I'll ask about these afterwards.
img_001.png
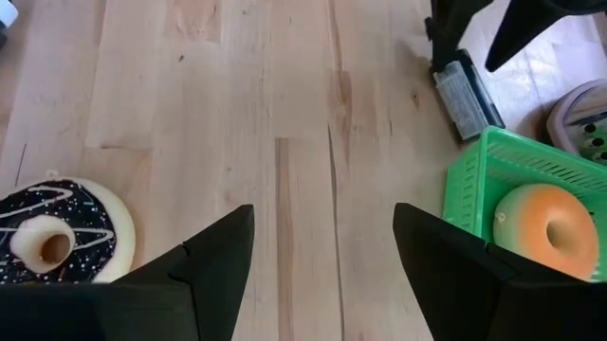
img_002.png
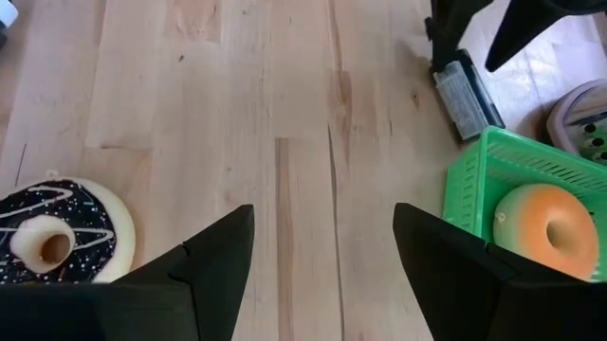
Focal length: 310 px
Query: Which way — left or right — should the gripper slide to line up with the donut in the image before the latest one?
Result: right
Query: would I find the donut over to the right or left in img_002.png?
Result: right
